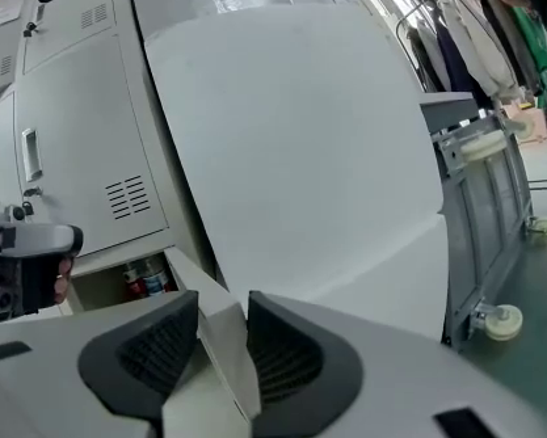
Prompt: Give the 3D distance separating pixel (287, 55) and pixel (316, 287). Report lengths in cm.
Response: ~40.8 cm.

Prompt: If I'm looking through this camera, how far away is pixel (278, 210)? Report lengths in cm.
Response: ~31.6 cm.

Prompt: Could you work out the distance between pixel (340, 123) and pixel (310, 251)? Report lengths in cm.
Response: ~22.5 cm.

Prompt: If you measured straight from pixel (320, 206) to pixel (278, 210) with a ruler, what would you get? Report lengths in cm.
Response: ~7.4 cm.

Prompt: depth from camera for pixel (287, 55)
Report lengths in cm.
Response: ~28.7 cm.

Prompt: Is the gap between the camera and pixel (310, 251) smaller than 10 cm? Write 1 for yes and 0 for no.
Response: 0

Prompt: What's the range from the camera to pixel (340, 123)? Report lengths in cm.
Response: ~32.9 cm.

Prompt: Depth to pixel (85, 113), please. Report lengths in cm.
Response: ~22.2 cm.

